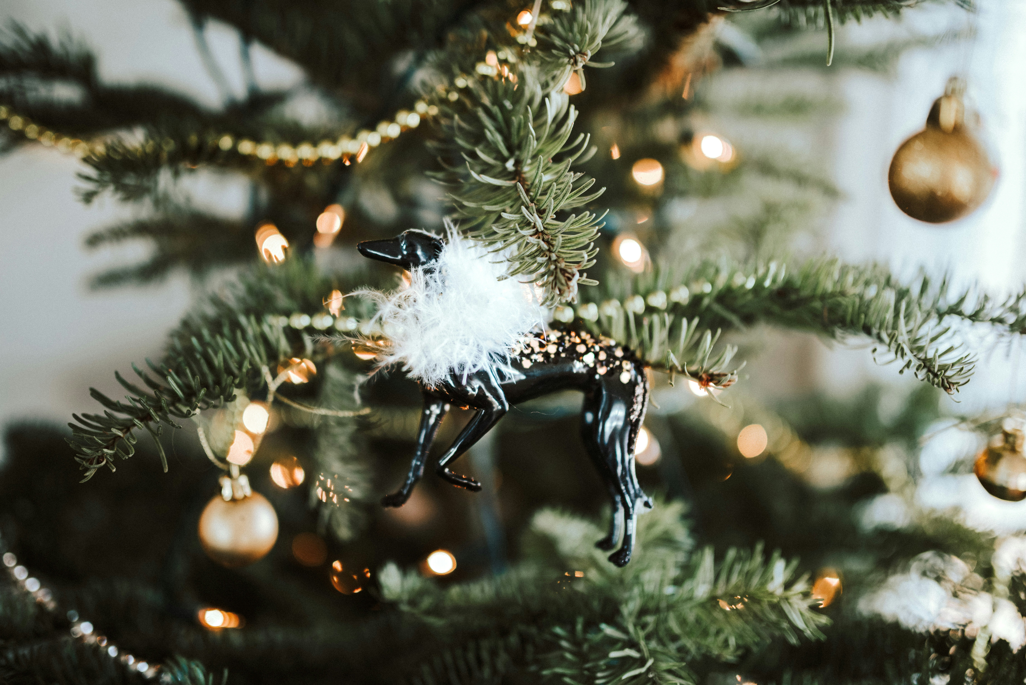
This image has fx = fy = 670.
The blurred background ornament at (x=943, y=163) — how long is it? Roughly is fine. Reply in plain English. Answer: My estimate is 5 centimeters.
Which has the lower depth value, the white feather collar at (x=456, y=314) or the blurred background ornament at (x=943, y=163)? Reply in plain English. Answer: Going with the white feather collar.
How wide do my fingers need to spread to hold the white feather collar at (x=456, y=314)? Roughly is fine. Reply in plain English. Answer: I'd estimate 5 centimeters.
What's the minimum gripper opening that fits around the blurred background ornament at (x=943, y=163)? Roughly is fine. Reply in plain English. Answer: About 4 centimeters.
